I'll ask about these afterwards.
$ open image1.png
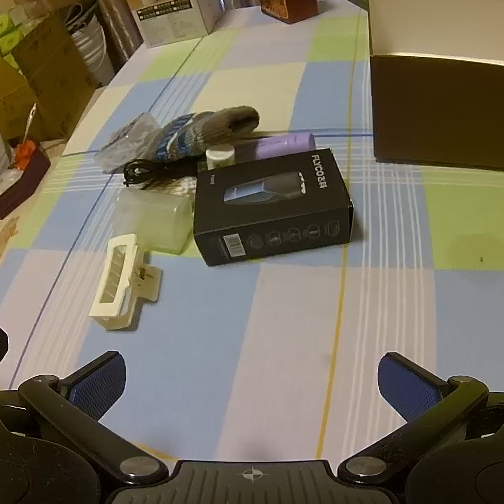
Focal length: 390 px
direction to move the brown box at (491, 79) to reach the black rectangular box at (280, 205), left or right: left
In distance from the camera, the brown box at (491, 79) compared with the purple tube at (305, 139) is closer.
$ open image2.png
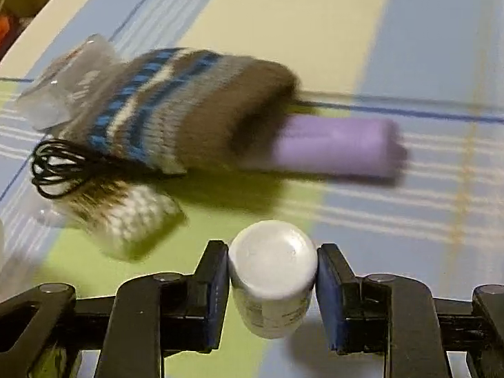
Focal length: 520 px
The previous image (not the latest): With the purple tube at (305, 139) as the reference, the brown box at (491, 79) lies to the right in the picture.
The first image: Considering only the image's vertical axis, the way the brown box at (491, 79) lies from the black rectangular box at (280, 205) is up.
